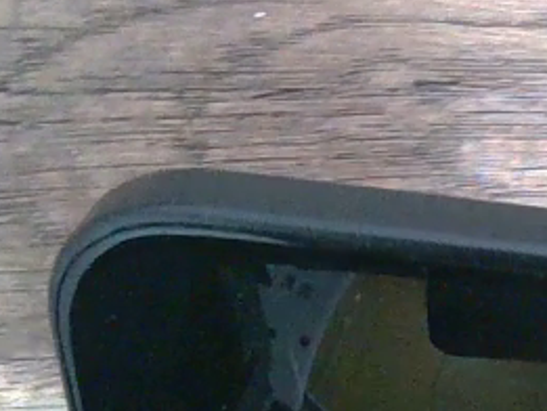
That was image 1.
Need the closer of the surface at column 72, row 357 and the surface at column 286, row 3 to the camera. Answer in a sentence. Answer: In the comparison between the surface at column 72, row 357 and the surface at column 286, row 3, the closer to the camera is the surface at column 72, row 357.
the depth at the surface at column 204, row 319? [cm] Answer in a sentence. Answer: Along the camera's viewing axis, the surface at column 204, row 319 is 7.4 centimeters out.
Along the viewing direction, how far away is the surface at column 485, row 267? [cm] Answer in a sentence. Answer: In camera coordinates, the surface at column 485, row 267 has a depth of 6.4 centimeters.
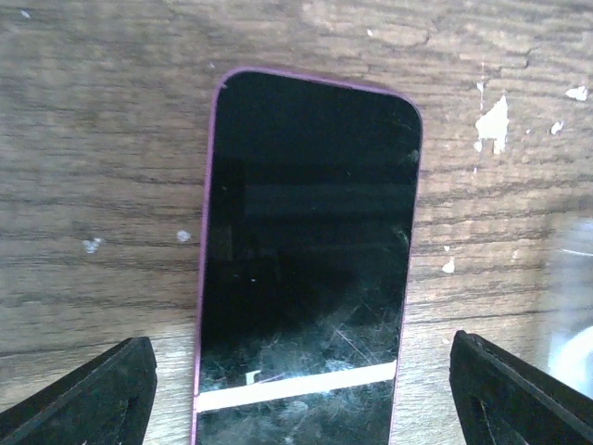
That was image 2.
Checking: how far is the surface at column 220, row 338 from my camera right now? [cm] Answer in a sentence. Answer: From the lens, the surface at column 220, row 338 is about 11.2 centimeters away.
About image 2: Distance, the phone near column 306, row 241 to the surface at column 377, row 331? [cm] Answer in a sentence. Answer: The distance from the phone near column 306, row 241 to the surface at column 377, row 331 is 4.2 centimeters.
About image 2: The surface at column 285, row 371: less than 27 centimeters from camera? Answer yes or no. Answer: yes
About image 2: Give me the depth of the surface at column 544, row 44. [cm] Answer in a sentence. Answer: From the lens, the surface at column 544, row 44 is about 14.1 centimeters away.
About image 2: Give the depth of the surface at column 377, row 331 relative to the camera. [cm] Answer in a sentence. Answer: The distance between the lens and the surface at column 377, row 331 is 12.7 centimeters.
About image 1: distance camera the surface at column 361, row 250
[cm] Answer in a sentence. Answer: The range from the camera to the surface at column 361, row 250 is 6.7 centimeters.
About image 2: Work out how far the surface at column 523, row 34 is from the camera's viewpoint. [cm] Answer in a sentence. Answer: Relative to the camera, the surface at column 523, row 34 sits at a depth of 13.8 centimeters.
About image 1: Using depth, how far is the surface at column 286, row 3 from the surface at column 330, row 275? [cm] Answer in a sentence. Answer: The surface at column 330, row 275 lies at a distance from the surface at column 286, row 3 of about 7.6 centimeters.
